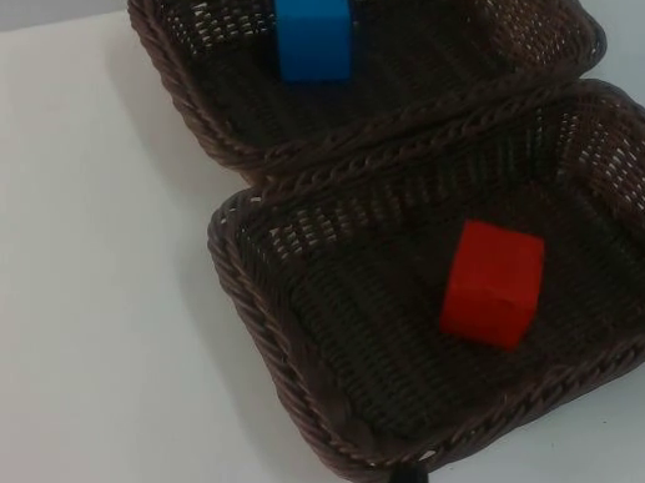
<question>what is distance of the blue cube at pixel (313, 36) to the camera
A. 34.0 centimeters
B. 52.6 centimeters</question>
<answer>B. 52.6 centimeters</answer>
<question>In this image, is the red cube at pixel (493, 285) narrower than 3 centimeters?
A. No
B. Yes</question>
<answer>A. No</answer>
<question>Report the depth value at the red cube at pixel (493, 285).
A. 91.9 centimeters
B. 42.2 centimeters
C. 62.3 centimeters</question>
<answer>B. 42.2 centimeters</answer>
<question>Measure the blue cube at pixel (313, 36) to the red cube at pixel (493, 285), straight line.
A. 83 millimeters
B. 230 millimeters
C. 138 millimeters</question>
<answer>B. 230 millimeters</answer>
